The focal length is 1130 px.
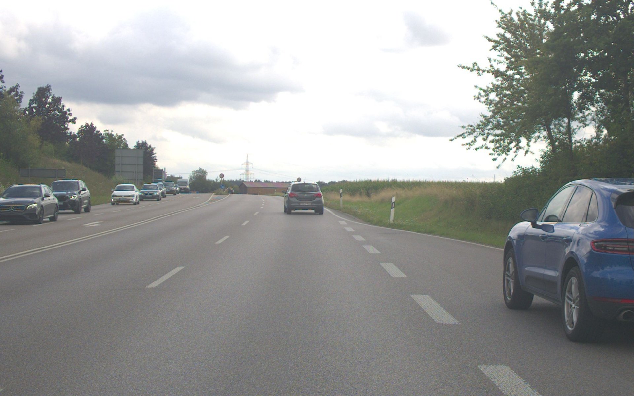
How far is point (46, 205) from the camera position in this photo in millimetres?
41871

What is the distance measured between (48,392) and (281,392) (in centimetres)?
166

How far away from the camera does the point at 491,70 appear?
141ft

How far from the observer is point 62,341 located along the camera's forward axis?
1071 cm

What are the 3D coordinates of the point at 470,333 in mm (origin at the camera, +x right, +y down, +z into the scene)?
(1583, 1411, 11554)

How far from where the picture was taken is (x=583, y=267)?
11.1 metres

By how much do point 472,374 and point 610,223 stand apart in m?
2.56

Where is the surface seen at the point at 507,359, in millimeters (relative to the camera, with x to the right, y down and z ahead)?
(1654, 1414, 9743)

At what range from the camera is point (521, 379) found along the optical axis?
889cm

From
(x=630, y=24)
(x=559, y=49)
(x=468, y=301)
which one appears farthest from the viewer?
(x=559, y=49)

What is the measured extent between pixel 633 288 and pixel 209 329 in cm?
432

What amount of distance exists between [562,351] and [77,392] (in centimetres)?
459

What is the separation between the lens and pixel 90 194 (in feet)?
184

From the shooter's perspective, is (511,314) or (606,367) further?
(511,314)

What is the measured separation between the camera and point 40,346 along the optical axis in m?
10.4

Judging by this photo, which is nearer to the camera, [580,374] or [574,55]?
[580,374]

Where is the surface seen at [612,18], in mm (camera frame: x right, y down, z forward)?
(9488, -5574, 36095)

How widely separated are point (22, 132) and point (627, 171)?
175 ft

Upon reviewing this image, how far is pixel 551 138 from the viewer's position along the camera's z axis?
38940 millimetres

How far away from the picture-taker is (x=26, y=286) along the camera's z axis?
53.5 feet

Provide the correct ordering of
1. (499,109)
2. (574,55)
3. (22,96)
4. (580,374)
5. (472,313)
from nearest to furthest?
(580,374) < (472,313) < (574,55) < (499,109) < (22,96)

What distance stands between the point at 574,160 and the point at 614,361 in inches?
1174

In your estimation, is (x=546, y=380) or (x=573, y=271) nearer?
(x=546, y=380)
